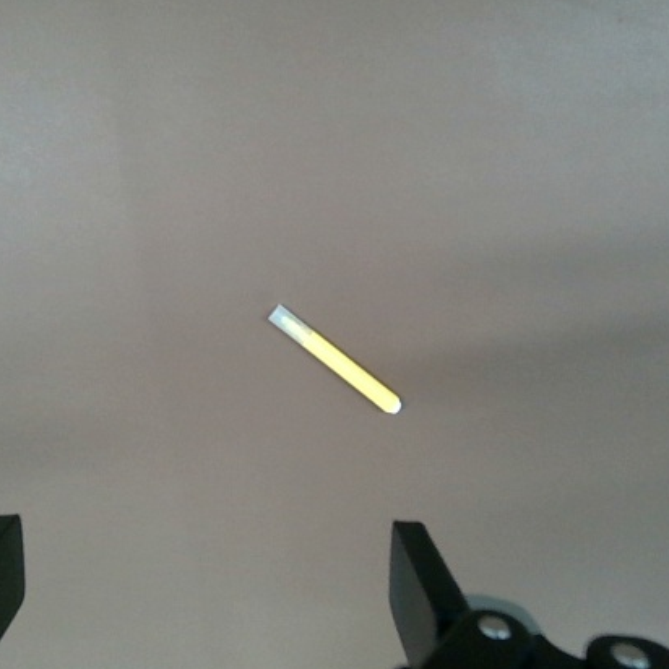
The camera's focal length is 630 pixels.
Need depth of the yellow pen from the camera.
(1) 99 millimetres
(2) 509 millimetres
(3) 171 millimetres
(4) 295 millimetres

2

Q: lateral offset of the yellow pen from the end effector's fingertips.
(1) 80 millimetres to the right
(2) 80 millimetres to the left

1

